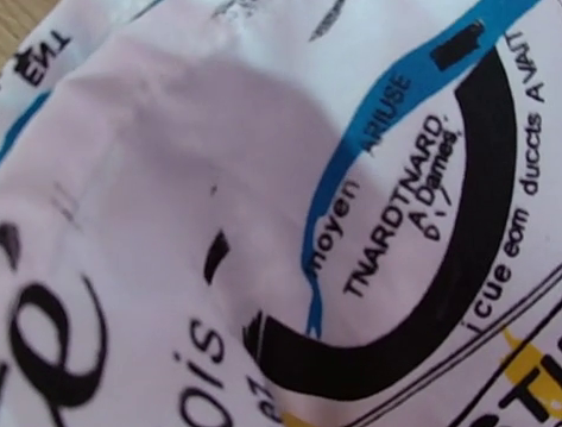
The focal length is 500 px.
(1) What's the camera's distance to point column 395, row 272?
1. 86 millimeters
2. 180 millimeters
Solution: 1
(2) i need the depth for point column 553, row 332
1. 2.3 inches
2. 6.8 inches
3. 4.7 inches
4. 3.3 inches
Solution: 4
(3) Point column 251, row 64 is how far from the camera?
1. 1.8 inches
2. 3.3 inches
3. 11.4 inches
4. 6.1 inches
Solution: 2
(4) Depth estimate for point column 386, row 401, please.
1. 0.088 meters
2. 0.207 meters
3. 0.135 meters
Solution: 1
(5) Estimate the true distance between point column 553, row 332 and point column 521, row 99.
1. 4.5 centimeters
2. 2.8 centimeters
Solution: 1
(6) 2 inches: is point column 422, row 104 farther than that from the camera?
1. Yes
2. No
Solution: 1
